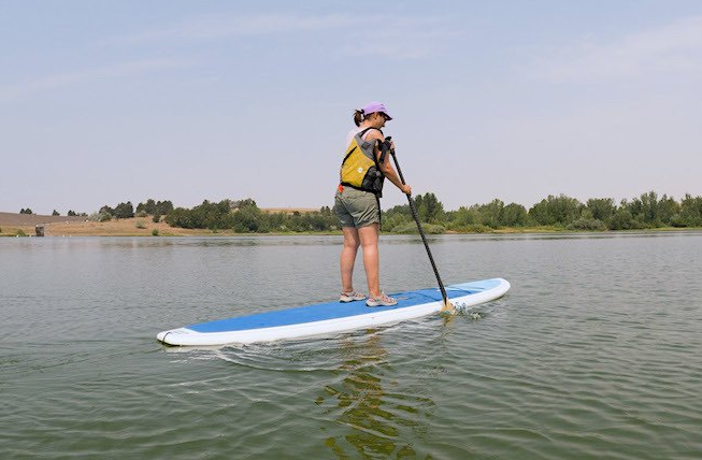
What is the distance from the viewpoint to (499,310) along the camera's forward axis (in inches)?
436

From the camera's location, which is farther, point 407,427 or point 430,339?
point 430,339

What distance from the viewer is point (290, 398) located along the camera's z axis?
5.34m

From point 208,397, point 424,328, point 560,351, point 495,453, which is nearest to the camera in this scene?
point 495,453

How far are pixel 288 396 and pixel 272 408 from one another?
0.40m

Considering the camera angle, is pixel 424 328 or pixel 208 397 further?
pixel 424 328

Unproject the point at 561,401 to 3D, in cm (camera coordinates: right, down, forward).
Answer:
(209, 170, 527)

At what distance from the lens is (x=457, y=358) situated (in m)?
6.98

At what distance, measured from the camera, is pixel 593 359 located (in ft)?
22.8

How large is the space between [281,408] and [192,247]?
154 ft

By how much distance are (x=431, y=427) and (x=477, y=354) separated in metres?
2.87

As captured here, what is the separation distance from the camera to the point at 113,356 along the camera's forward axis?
7.27 m

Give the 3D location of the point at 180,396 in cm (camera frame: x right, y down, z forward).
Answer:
(-178, 173, 543)

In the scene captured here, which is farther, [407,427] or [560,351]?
[560,351]

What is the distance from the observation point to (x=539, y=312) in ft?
35.8

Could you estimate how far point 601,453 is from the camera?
406 cm

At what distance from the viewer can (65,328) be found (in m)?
9.54

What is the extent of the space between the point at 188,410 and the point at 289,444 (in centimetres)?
134

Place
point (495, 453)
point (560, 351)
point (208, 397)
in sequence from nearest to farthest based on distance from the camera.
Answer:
point (495, 453) → point (208, 397) → point (560, 351)

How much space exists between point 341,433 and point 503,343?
423 centimetres

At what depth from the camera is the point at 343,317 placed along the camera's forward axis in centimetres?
879

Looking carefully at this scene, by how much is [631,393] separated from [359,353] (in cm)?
328

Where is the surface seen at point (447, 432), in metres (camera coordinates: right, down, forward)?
(0.81, 1.70, 4.43)
